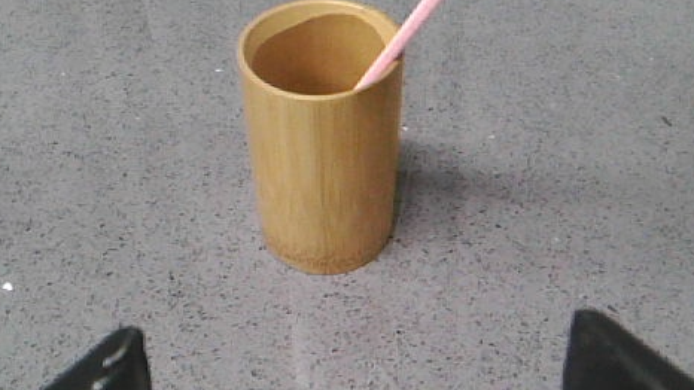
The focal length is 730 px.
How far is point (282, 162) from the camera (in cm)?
35.1
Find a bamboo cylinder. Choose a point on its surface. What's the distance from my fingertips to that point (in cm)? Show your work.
Where the fingertips would meet: at (371, 374), depth ≈ 11.7 cm
Bamboo cylinder: at (322, 139), depth ≈ 33.3 cm
Ahead = object depth − fingertip depth = 33.3 − 11.7 = 21.6 cm
Right of the fingertips ≈ -1.7 cm
Down from the fingertips ≈ -4.7 cm
Total distance = √(ahead² + right² + down²) = √(21.6² + (-1.7)² + (-4.7)²) = 22.2 cm
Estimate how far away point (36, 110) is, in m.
0.51
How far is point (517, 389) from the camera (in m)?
0.36
